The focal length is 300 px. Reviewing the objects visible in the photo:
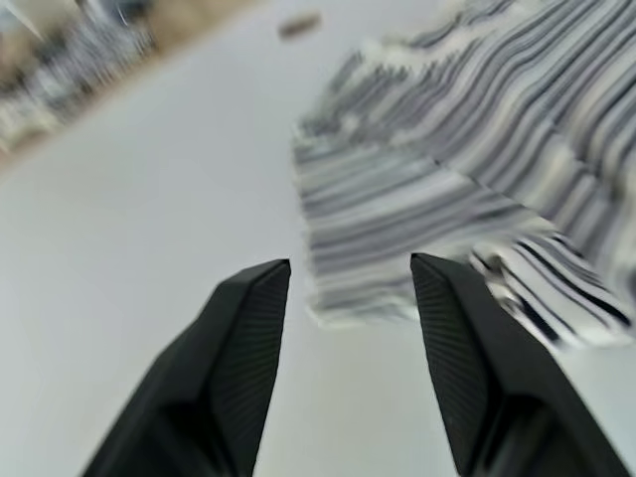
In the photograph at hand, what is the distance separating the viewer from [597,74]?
17.7 centimetres

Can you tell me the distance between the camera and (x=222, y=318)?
64 millimetres

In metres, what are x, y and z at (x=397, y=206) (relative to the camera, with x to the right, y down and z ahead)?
(0.045, -0.031, 0.195)

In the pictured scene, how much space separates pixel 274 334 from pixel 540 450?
64 millimetres

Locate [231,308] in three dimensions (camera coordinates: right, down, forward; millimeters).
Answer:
(-22, 12, 66)

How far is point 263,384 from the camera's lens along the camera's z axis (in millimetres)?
77

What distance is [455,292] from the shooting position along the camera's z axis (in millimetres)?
67

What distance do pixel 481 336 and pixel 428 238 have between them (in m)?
0.12

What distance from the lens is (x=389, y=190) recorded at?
0.20 m

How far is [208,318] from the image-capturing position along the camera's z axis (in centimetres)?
6.4

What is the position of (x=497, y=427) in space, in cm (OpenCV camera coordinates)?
(3.2, 3.3, 5.7)

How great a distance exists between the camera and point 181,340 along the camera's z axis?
60mm

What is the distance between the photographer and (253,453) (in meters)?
0.07

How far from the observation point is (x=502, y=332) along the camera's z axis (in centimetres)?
6.2
